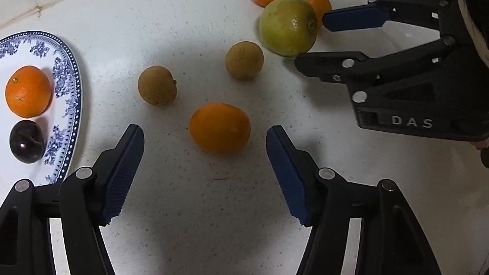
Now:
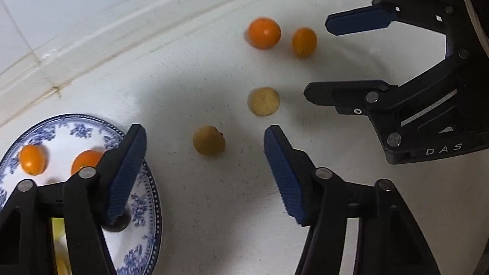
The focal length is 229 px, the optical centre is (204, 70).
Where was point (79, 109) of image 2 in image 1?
[48, 29]
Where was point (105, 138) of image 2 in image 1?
[56, 60]
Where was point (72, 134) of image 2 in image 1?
[31, 51]
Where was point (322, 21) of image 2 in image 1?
[343, 1]
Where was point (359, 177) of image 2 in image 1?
hidden
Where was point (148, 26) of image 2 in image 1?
out of view
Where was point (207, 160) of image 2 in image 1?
[151, 111]
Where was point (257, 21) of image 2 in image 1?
out of view
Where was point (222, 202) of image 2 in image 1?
[149, 168]
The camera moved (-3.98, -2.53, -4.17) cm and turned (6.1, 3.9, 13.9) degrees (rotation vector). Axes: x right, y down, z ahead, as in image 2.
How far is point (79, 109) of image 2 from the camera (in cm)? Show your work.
In image 1: (48, 29)
Lens distortion: too large to triangulate
Depth by eye: about 24.2 cm
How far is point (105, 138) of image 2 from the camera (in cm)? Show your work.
In image 1: (56, 60)
Lens distortion: too large to triangulate
Depth by eye: about 20.1 cm
